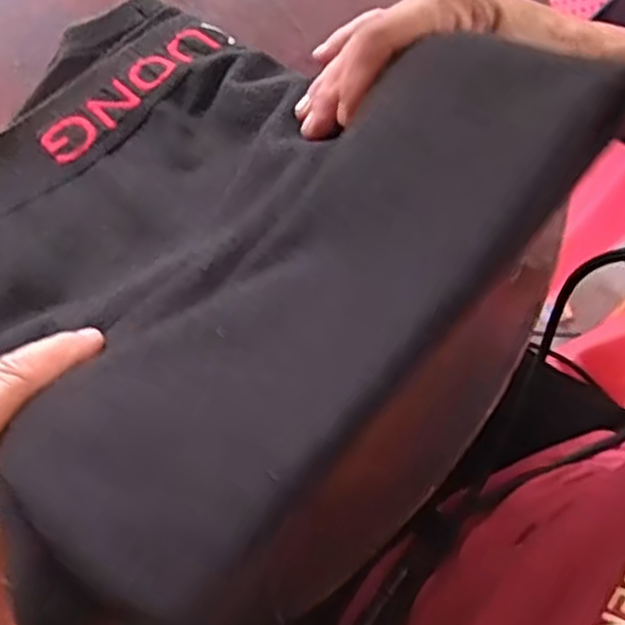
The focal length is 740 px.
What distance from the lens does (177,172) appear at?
1.325 ft

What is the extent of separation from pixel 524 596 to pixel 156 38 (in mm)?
366

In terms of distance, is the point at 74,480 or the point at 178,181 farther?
the point at 178,181

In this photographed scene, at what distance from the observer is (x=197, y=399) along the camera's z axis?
24.5 cm

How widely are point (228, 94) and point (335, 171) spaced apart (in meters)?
0.143

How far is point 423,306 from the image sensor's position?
0.230 meters

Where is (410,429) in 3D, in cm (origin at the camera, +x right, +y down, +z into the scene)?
(5.5, 6.6, 43.6)

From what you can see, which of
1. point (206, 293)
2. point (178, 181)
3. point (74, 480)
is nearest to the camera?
point (74, 480)

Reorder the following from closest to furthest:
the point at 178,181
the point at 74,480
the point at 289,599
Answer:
1. the point at 74,480
2. the point at 289,599
3. the point at 178,181

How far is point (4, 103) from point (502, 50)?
1.043 feet

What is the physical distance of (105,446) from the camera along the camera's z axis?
0.236 meters

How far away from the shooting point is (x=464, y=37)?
296 mm

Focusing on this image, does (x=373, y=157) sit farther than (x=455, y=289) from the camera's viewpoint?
Yes

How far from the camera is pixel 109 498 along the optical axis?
0.225 m

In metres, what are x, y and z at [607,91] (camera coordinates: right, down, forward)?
(0.098, -0.075, 0.250)

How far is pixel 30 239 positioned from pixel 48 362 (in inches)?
5.38

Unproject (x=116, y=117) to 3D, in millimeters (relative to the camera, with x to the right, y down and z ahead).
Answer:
(-117, -116, 426)

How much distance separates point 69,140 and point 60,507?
262 millimetres

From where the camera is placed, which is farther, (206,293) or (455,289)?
(206,293)

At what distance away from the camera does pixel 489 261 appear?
232 millimetres

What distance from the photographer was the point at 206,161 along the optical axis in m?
0.400

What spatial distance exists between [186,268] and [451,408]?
0.200 metres

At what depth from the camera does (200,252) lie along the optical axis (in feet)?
1.067
